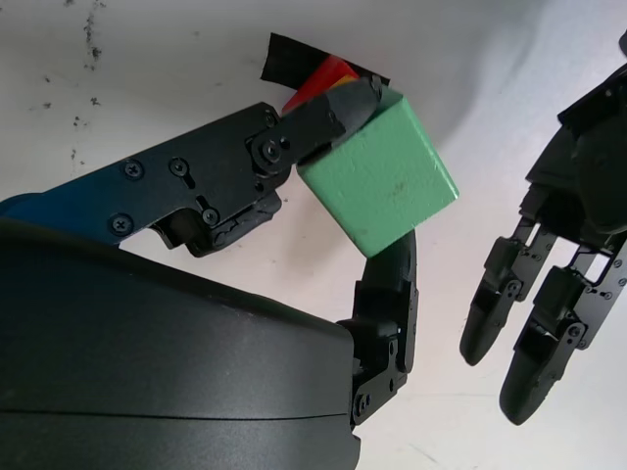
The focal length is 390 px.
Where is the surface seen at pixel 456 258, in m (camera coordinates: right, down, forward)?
(0.122, 0.021, 0.350)

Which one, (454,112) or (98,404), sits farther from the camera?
(454,112)

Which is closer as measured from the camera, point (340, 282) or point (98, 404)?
point (98, 404)

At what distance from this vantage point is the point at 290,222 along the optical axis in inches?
12.33

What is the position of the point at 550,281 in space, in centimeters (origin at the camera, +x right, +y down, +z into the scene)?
(11.4, 2.3, 19.1)

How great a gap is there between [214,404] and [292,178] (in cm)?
24.3

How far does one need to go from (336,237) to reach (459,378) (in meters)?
0.24

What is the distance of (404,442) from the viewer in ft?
1.55

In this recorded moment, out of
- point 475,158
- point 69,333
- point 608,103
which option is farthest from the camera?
point 475,158

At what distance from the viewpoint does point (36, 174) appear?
0.27 m

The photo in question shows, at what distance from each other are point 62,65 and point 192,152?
0.23 m

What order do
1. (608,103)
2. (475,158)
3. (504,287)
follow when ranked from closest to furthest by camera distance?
(608,103)
(504,287)
(475,158)

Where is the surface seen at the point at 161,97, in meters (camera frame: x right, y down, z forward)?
(-0.107, -0.093, 0.256)

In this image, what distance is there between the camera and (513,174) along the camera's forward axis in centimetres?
31.7

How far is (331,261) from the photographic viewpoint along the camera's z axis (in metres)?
0.34

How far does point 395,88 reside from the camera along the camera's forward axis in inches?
10.73

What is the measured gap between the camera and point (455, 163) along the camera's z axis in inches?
12.03

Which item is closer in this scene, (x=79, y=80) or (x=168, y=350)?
(x=168, y=350)

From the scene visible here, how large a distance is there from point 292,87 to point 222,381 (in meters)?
0.24

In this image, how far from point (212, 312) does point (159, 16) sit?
24.3cm

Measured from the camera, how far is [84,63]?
9.47 inches

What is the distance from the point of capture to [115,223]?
7.2 cm

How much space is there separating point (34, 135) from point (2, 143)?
0.02 metres
